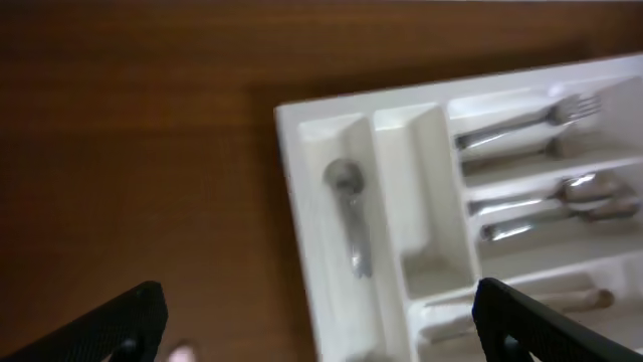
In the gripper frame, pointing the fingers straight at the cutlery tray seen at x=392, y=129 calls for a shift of 8.2 centimeters to the right and 4.1 centimeters down.
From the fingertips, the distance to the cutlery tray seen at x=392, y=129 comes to 31.6 centimeters.
